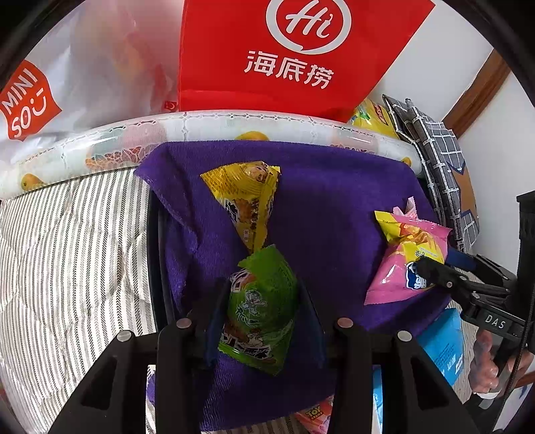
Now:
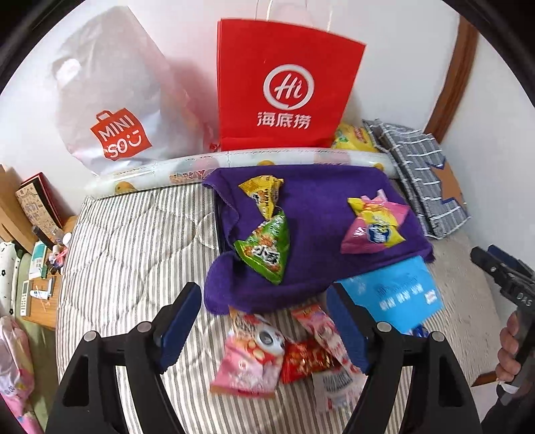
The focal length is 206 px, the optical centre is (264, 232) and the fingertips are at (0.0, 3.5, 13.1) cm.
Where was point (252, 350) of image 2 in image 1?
out of view
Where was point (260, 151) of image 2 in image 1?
[244, 114]
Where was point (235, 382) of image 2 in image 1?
out of view
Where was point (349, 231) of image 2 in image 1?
[379, 272]
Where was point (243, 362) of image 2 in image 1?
out of view
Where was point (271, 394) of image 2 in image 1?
out of view
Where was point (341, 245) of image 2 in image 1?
[367, 293]
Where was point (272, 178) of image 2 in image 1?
[264, 170]
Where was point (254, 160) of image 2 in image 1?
[233, 129]
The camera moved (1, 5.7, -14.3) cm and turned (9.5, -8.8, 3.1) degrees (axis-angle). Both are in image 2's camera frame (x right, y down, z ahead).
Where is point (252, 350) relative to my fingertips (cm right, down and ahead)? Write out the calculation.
In image 1: out of view, so can't triangulate
Estimated depth ~ 16.4 cm
Right of the camera ~ -1.0 cm
Down from the camera ~ 10.7 cm
From the fingertips = (right, down, depth) - fingertips = (-1.0, 10.7, 16.4) - (0.0, 3.5, 13.1) = (-1.0, 7.2, 3.3) cm
If I closed now, would that point be between the fingertips? no
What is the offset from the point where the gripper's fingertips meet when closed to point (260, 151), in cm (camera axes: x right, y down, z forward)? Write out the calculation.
In image 1: (244, 114)
Lens distortion: too large to triangulate
Estimated depth ~ 32.1 cm
Right of the camera ~ -0.6 cm
Down from the camera ~ -13.4 cm
From the fingertips = (right, down, depth) - fingertips = (-0.6, -13.4, 32.1) - (0.0, 3.5, 13.1) = (-0.6, -16.9, 19.0) cm
If I closed now, would that point be between the fingertips? no
